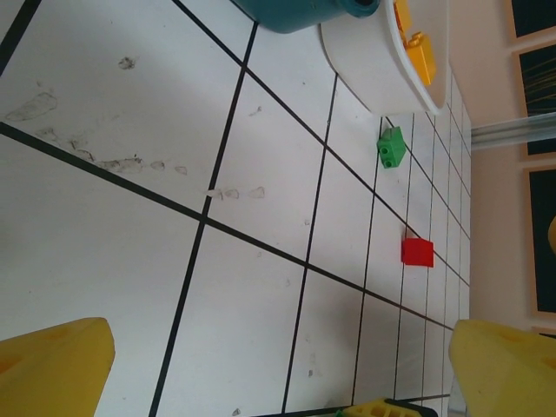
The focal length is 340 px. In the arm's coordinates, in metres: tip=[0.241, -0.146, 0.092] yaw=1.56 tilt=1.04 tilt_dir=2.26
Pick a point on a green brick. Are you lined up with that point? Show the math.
Green brick: at (392, 145)
Spot straight below the gripper: (123, 306)
Error right in the image: about 0.275 m
Error up in the image: about 0.135 m
Image right, in the arm's axes = (cos(yaw), sin(yaw)) = (cos(1.56), sin(1.56)) = (0.011, 1.000)
Image up, in the arm's axes = (-sin(yaw), cos(yaw)) = (-1.000, 0.011)
Move = error right * image right + error up * image up = 0.275 * (0.011, 1.000) + 0.135 * (-1.000, 0.011) = (-0.132, 0.276) m
Target = tip + move = (0.241, -0.146) + (-0.132, 0.276) = (0.109, 0.130) m
Length of the move = sqrt((-0.132)^2 + 0.276^2) = 0.306 m
Lined up (within 0.02 m)? 0.306 >= 0.02, so no
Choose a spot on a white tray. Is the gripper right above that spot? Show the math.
White tray: at (366, 52)
Spot straight below the gripper: (123, 306)
Error right in the image: about 0.158 m
Error up in the image: about 0.175 m
Image right, in the arm's axes = (cos(yaw), sin(yaw)) = (cos(1.56), sin(1.56)) = (0.011, 1.000)
Image up, in the arm's axes = (-sin(yaw), cos(yaw)) = (-1.000, 0.011)
Move = error right * image right + error up * image up = 0.158 * (0.011, 1.000) + 0.175 * (-1.000, 0.011) = (-0.173, 0.160) m
Target = tip + move = (0.241, -0.146) + (-0.173, 0.160) = (0.068, 0.014) m
Length of the move = sqrt((-0.173)^2 + 0.160^2) = 0.236 m
Lined up (within 0.02 m)? 0.236 >= 0.02, so no
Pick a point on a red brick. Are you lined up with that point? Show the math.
Red brick: at (417, 251)
Spot straight below the gripper: (123, 306)
Error right in the image: about 0.339 m
Error up in the image: about 0.025 m
Image right, in the arm's axes = (cos(yaw), sin(yaw)) = (cos(1.56), sin(1.56)) = (0.011, 1.000)
Image up, in the arm's axes = (-sin(yaw), cos(yaw)) = (-1.000, 0.011)
Move = error right * image right + error up * image up = 0.339 * (0.011, 1.000) + 0.025 * (-1.000, 0.011) = (-0.021, 0.339) m
Target = tip + move = (0.241, -0.146) + (-0.021, 0.339) = (0.220, 0.193) m
Length of the move = sqrt((-0.021)^2 + 0.339^2) = 0.340 m
Lined up (within 0.02 m)? 0.340 >= 0.02, so no
